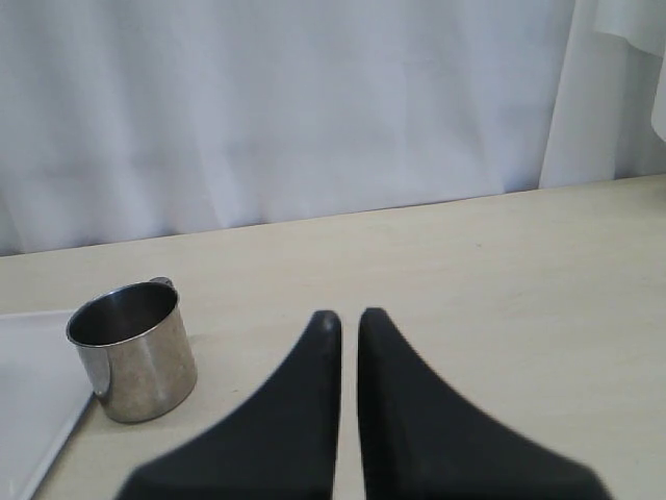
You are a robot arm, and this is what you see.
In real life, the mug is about 0.11 m long.
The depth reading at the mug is 0.38 m.
